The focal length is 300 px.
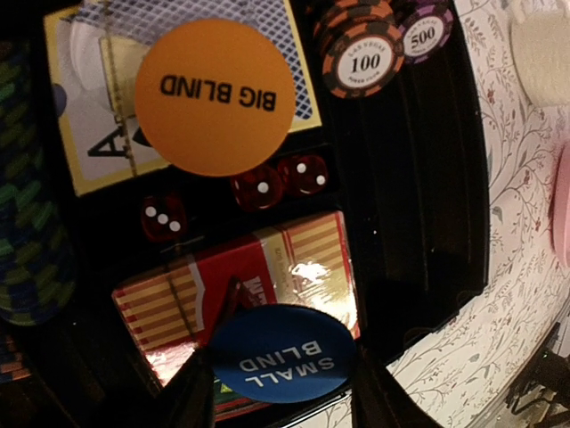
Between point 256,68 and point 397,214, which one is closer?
point 256,68

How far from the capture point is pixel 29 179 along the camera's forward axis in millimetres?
70

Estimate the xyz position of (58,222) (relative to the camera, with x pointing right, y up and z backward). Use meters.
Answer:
(-0.072, -0.004, -0.080)

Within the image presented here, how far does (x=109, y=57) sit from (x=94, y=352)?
0.343 ft

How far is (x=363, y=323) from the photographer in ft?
0.448

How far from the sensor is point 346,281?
12.5 centimetres

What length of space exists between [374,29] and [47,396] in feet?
0.655

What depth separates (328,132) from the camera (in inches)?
4.50

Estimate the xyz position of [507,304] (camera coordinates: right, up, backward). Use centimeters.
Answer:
(24.4, -10.2, -25.6)

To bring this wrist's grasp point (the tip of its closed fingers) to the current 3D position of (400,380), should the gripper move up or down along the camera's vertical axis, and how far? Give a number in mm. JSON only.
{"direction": "down", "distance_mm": 78}

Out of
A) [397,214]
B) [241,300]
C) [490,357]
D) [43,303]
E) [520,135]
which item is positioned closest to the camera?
[43,303]

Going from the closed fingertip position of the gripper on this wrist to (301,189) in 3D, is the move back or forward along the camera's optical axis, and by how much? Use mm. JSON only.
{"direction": "forward", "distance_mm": 22}

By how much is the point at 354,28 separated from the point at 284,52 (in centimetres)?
2.8

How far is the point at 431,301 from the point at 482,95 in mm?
161

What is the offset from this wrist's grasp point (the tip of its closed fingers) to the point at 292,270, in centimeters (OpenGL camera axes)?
(0.4, 2.9, -2.0)

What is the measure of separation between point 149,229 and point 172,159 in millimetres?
30

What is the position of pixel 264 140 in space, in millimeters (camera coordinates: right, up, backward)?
(-5, 21, -90)

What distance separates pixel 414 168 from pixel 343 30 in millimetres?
73

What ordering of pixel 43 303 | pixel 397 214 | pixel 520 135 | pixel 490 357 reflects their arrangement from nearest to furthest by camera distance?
pixel 43 303 → pixel 397 214 → pixel 520 135 → pixel 490 357

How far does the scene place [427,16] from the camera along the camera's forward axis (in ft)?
0.365

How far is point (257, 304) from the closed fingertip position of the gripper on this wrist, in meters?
0.025

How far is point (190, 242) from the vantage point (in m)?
0.105

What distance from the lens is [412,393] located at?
8.16 inches

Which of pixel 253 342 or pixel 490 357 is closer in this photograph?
pixel 253 342

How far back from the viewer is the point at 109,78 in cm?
7.7

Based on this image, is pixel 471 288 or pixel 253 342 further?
pixel 471 288

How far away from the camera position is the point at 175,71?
0.248ft
